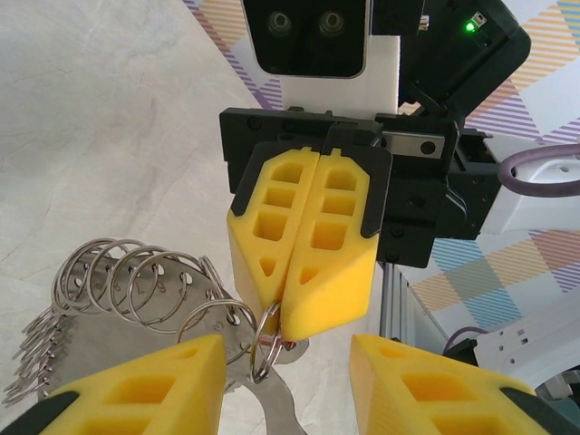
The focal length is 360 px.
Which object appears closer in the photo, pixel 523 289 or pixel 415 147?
pixel 415 147

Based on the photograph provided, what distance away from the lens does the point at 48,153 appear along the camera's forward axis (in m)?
0.270

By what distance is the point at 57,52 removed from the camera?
32.2 centimetres

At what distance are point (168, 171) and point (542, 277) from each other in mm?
736

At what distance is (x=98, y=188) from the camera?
0.953ft

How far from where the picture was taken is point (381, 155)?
5.00 inches

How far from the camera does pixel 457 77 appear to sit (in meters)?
0.191

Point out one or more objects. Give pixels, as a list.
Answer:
- reddish fleck (289, 343)

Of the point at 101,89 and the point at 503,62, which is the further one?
the point at 101,89

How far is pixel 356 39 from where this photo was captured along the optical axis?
11.9cm

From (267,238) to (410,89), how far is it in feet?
0.441

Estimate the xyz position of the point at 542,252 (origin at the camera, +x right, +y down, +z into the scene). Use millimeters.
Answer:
(495, 65, 677)

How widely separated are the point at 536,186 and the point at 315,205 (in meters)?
0.176

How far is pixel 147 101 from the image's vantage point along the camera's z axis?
1.276 feet

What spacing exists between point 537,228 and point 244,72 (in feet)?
1.857

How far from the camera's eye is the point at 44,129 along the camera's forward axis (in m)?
0.278

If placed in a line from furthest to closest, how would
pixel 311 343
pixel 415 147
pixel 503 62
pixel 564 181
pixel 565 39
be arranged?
pixel 565 39 → pixel 311 343 → pixel 564 181 → pixel 503 62 → pixel 415 147

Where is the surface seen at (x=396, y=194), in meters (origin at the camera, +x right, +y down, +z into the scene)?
(0.049, -0.011, 0.156)
